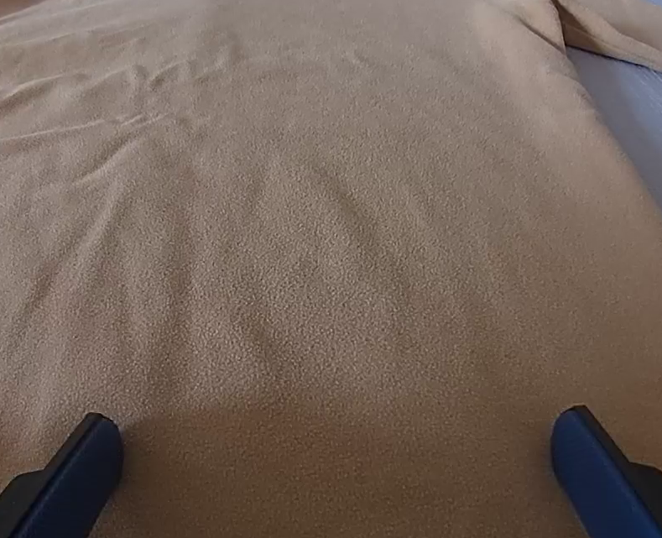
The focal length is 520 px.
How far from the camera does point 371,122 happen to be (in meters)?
0.191

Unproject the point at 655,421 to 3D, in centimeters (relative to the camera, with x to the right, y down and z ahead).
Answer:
(8.2, 3.8, 10.9)

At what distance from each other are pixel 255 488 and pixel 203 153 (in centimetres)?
12.0

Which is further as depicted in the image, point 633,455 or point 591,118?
point 591,118

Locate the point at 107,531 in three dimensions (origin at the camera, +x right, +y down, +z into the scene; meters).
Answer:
(-0.050, 0.059, 0.098)

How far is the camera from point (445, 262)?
147mm

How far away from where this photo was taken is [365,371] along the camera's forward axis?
125 millimetres

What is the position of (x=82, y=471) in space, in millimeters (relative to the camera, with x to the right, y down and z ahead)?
(-49, 40, 89)

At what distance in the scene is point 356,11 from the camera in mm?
259

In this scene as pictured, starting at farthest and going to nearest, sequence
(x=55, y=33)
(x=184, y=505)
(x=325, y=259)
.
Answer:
1. (x=55, y=33)
2. (x=325, y=259)
3. (x=184, y=505)

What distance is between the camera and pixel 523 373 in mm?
122

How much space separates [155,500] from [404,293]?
3.26 inches

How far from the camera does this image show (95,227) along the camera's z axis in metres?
0.159

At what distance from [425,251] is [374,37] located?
0.141 meters

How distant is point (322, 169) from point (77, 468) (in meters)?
0.122

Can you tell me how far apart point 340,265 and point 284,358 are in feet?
0.109

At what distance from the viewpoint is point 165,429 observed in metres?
0.115

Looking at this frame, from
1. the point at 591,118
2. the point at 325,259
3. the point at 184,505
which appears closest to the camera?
the point at 184,505

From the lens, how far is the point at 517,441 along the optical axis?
0.110 metres

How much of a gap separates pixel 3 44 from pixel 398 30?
0.242 m

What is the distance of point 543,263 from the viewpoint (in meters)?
0.146

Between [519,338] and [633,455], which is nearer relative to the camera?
[633,455]

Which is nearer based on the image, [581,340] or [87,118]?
[581,340]
